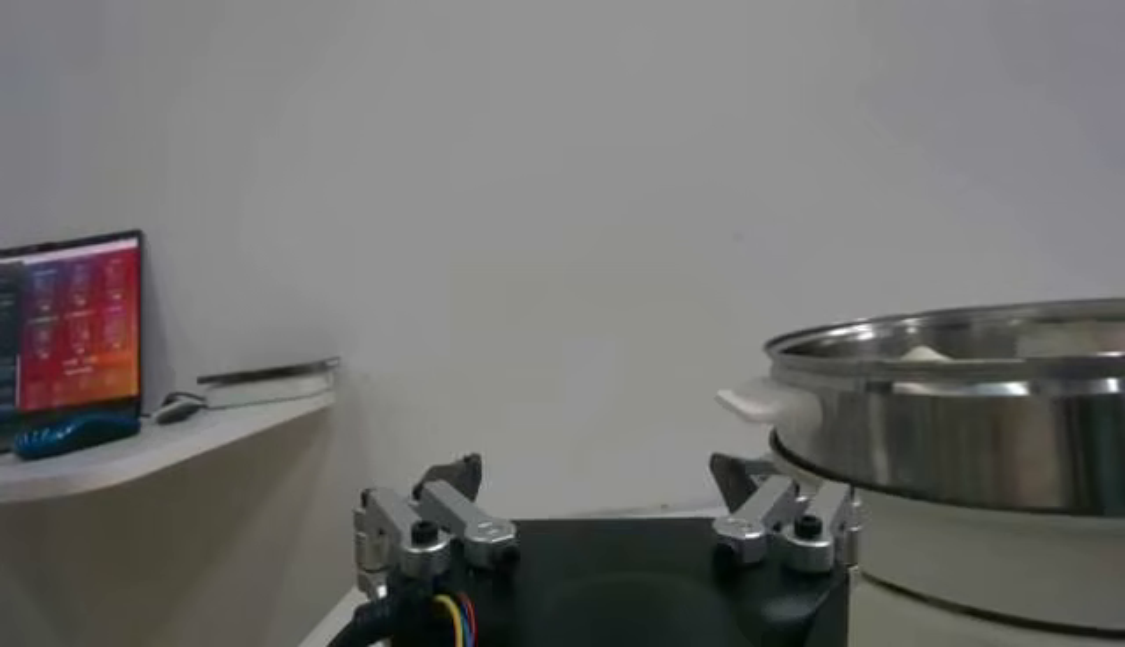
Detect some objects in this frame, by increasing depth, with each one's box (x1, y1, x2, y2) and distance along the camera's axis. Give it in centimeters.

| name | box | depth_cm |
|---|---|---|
| stainless steel steamer pot | [719, 299, 1125, 517] | 25.5 |
| blue computer mouse | [12, 413, 141, 461] | 49.2 |
| laptop | [0, 230, 144, 450] | 71.2 |

